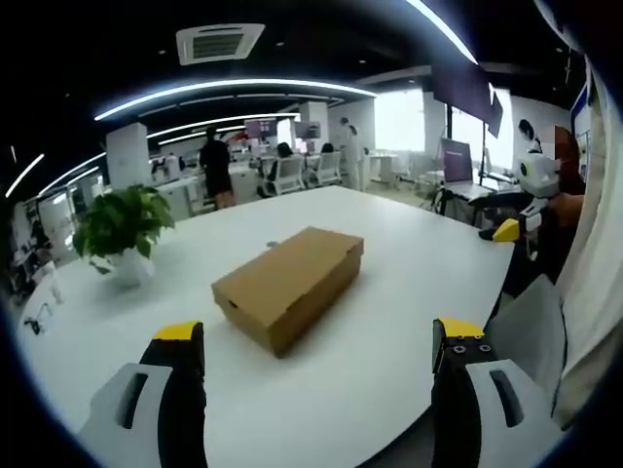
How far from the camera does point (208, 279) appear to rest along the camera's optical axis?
484 millimetres

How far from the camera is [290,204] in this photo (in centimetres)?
105.6

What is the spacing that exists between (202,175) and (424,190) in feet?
10.199

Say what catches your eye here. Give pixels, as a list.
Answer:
- green-leaved plant (121, 220)

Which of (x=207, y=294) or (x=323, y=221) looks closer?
(x=207, y=294)

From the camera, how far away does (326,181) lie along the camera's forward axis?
348.5 centimetres

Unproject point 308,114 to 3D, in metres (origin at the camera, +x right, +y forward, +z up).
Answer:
(-0.333, 5.606, 3.627)

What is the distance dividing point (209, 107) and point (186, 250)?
5.823m

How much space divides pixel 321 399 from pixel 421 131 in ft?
17.759

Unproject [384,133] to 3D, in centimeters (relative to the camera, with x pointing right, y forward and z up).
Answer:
(180.5, 496.0, 271.1)

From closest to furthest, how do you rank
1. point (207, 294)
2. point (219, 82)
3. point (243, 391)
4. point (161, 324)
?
point (243, 391), point (161, 324), point (207, 294), point (219, 82)

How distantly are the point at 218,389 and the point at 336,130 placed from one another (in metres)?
6.940

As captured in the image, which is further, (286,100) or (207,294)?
(286,100)

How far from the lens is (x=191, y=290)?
439 mm

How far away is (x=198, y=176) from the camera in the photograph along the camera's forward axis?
260.6 centimetres

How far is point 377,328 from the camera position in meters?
0.331

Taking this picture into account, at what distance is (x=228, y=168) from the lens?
2609 millimetres

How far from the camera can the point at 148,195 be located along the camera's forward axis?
46.5cm
